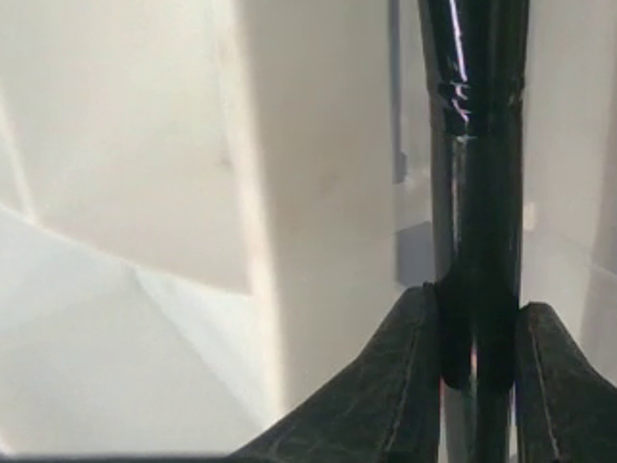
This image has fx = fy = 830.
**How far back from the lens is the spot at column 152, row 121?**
It's roughly 191mm from the lens.

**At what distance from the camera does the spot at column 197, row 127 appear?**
Its depth is about 195mm.

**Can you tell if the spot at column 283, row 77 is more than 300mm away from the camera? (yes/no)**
no

